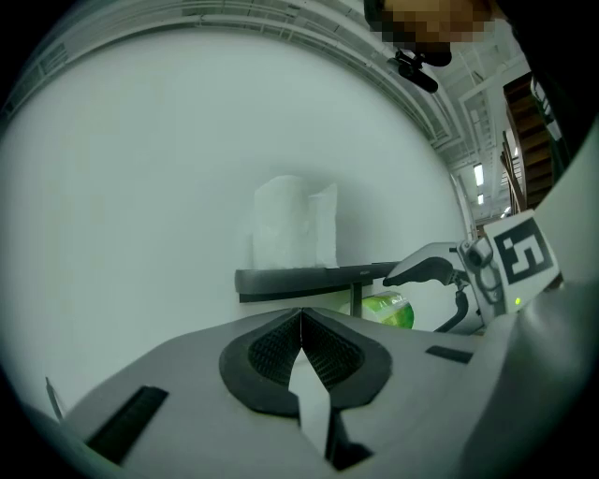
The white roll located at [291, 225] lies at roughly 141 millimeters from the camera.
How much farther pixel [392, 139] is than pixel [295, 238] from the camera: 412 millimeters.
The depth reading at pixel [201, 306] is 162 millimeters.
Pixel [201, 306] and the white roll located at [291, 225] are 168 millimeters apart.
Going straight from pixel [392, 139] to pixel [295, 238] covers 803 millimeters.
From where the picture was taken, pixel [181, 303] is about 151 millimeters away.
